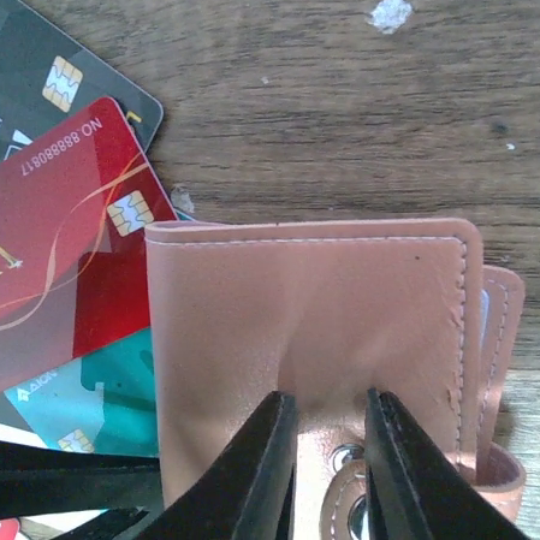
Pushing it toward the image centre, which direction does the red VIP card at x=43, y=266 go: left or right?
Answer: right
Could the gripper sweep through the whole right half of the photo and hit the red VIP card at x=43, y=266?
Answer: no
